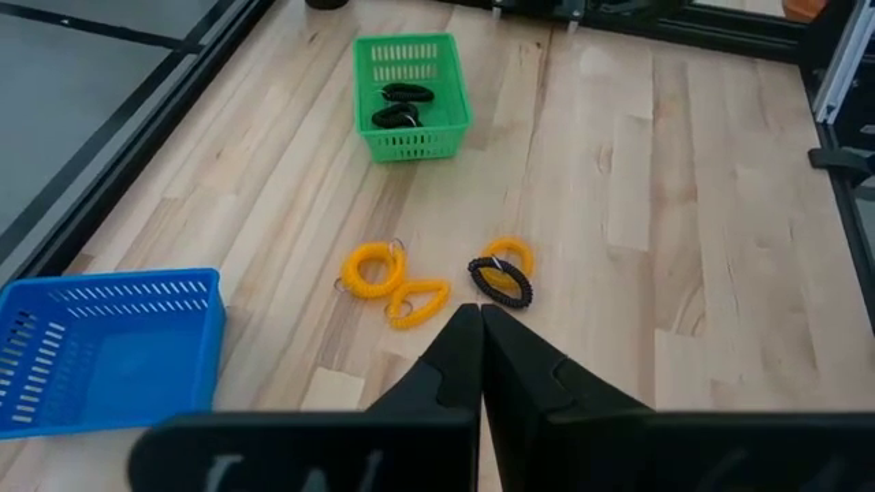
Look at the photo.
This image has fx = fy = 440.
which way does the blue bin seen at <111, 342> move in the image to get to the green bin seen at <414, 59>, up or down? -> up
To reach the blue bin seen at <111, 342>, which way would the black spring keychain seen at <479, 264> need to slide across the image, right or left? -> left
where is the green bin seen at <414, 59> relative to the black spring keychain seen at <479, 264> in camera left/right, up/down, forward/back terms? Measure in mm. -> 65 left, then 238 up, then 121 forward
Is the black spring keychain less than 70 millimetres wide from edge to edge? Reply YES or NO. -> YES
